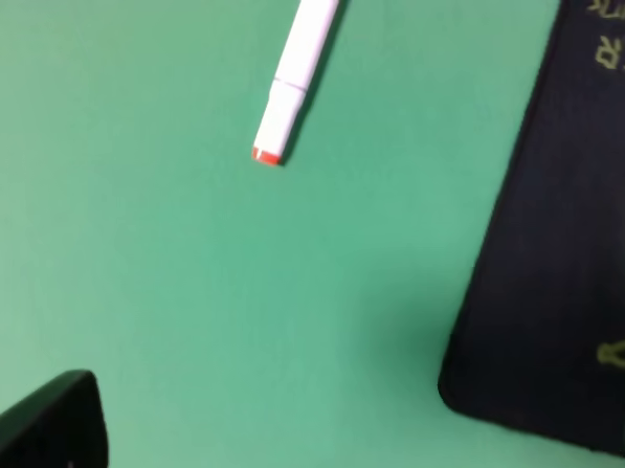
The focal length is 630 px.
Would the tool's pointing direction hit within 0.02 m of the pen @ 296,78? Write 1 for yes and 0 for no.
0
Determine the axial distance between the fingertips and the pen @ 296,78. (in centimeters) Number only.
18.8
